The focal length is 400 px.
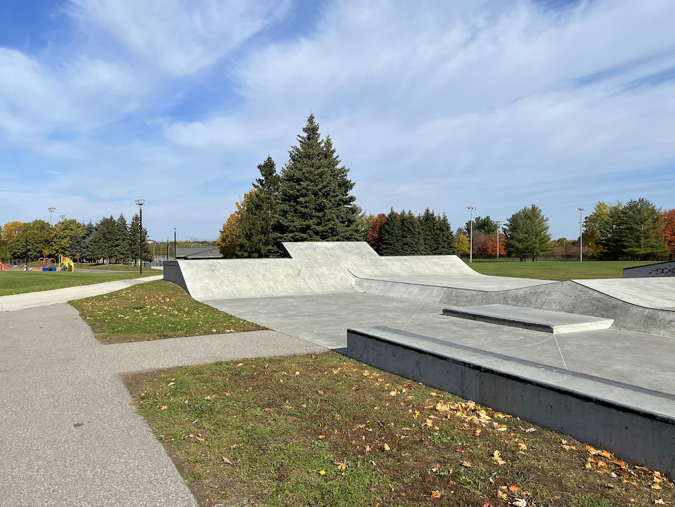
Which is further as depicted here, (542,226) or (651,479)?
(542,226)

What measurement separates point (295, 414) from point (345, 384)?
3.46 feet

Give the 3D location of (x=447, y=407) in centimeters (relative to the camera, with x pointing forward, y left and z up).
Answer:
(410, -113, -157)

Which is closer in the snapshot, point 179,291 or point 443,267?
point 179,291

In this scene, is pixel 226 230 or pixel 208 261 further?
pixel 226 230

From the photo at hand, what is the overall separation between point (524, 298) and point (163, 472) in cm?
972

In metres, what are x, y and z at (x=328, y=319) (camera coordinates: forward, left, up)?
(9.86, 0.22, -1.61)

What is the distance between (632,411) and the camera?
118 inches

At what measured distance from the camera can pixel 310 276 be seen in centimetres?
1753

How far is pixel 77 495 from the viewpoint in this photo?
2633 millimetres

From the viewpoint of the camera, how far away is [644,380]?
453 centimetres

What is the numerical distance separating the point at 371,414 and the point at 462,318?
5.89 metres

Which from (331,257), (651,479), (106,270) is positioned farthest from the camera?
(106,270)

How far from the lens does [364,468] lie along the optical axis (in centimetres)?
297

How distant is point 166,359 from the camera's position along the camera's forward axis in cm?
612

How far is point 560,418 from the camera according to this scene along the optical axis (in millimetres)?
3490

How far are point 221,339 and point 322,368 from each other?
2.78 m

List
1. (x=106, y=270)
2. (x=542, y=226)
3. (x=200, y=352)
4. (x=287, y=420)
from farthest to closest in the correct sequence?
(x=542, y=226) > (x=106, y=270) > (x=200, y=352) > (x=287, y=420)

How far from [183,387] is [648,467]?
4.49 m

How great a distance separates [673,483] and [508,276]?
20.3 m

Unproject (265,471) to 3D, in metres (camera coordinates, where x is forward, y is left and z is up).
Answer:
(2.93, 0.52, -1.59)

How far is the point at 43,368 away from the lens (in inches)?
224

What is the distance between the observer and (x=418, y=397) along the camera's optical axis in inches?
176
